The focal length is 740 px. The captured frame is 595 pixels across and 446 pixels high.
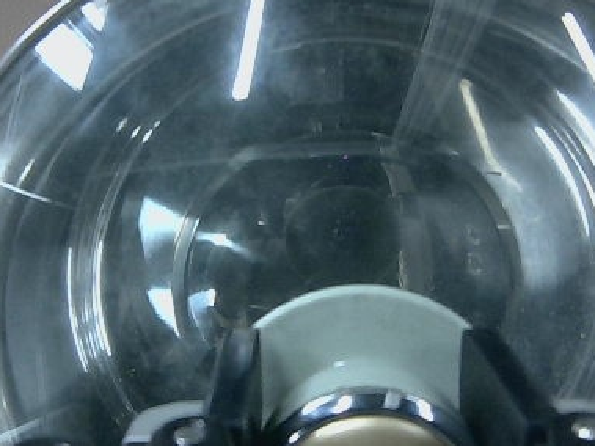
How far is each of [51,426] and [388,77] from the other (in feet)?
0.446

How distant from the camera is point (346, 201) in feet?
0.884

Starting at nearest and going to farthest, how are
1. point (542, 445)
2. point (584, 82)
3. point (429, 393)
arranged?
1. point (542, 445)
2. point (429, 393)
3. point (584, 82)

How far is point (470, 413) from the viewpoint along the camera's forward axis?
0.136 meters

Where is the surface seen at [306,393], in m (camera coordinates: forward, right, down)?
(0.135, 0.002, 0.031)

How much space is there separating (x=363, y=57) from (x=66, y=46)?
76 mm

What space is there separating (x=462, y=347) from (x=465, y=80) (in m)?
0.082

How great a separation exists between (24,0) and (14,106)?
0.481ft

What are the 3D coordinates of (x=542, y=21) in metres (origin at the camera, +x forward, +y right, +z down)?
(0.176, 0.060, -0.049)

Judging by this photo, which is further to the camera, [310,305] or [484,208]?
[484,208]

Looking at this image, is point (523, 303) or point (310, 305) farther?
point (523, 303)

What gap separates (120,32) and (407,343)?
10.4 centimetres

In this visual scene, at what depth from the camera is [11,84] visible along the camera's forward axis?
179 mm

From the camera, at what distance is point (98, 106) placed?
0.190 m

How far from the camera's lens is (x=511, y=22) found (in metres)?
0.178

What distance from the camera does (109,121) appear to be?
19.4 cm

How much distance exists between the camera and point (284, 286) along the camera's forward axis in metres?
0.266

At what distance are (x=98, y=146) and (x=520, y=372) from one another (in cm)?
12.3

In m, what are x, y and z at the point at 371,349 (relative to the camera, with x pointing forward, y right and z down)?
(0.145, 0.015, 0.025)

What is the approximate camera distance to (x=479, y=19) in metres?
0.180

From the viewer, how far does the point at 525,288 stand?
0.263 metres

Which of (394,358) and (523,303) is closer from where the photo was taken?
(394,358)

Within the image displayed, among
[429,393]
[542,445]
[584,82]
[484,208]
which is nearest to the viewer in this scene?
[542,445]
